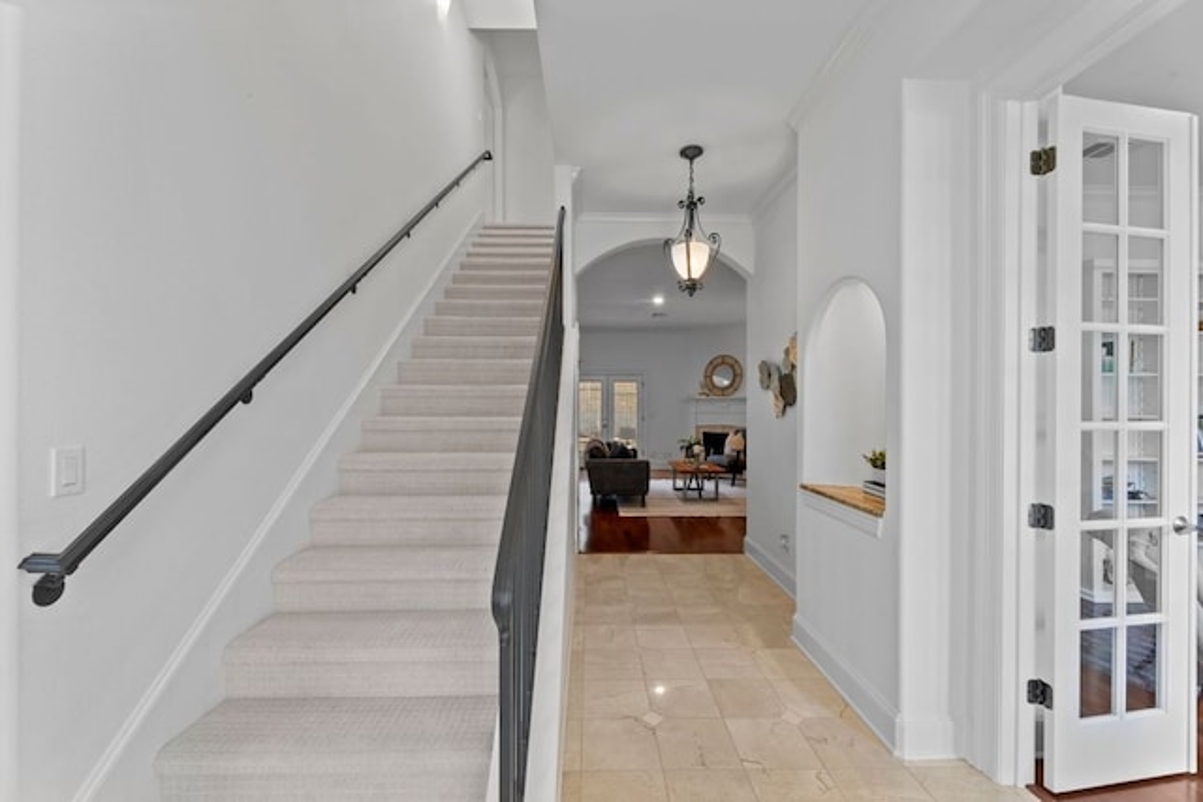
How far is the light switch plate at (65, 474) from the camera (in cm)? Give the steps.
Opposite edges: (67, 446), (67, 496)
True size ≈ 11.4 cm
Apparent size = 496 − 446 = 50 px
Focal length ≈ 590 px
Depth = focal length × true size ÷ apparent size = 590 × 11.4 ÷ 50 = 134.5 cm
